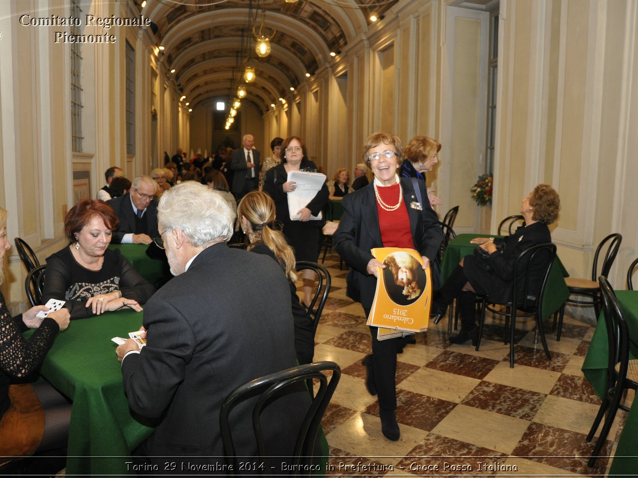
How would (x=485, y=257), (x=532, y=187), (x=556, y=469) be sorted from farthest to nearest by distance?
(x=532, y=187), (x=485, y=257), (x=556, y=469)

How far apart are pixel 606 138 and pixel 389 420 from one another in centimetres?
354

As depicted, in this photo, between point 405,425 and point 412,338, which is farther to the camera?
point 412,338

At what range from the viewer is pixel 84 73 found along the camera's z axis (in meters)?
6.65

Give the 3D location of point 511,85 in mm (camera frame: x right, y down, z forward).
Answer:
(2241, -1785, 6230)

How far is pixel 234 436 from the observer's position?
1496mm

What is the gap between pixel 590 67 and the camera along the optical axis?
4.88 metres

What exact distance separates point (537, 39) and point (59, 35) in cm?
474

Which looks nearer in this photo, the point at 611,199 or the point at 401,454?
the point at 401,454

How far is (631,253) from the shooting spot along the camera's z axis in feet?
15.3

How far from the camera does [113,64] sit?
7.67 meters

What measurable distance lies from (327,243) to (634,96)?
478 cm

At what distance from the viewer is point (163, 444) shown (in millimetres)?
1576

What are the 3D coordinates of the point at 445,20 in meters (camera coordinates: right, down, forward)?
(1.85, -3.20, 7.82)

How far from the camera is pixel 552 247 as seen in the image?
3803 millimetres

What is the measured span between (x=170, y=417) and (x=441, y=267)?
373cm

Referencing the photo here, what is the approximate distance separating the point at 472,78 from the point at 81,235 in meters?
6.79

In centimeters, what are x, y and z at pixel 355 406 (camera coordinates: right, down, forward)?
(21, 100, 319)

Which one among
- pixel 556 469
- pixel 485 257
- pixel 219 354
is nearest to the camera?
pixel 219 354

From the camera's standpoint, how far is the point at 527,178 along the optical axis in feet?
19.1

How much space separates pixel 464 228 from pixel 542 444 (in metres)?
5.66

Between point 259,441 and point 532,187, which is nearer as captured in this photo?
point 259,441

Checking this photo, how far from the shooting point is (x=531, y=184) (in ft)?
19.0
